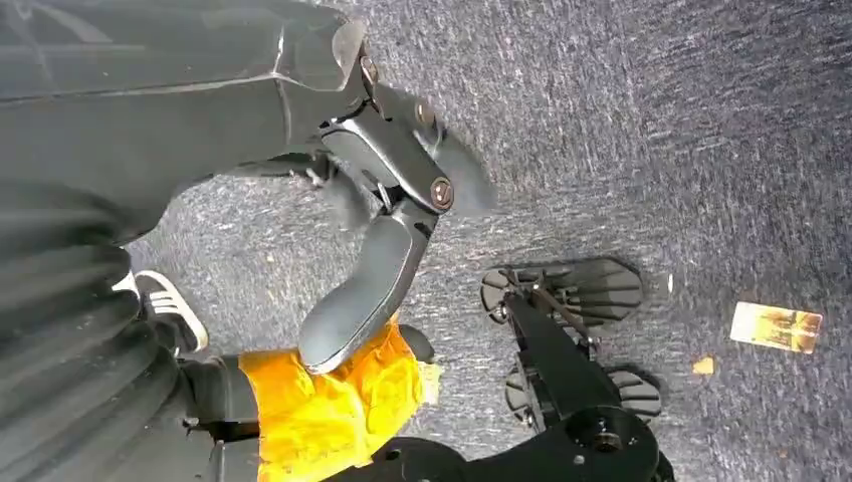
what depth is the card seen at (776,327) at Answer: 53.1 cm from the camera.
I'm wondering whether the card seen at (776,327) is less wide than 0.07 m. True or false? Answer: true
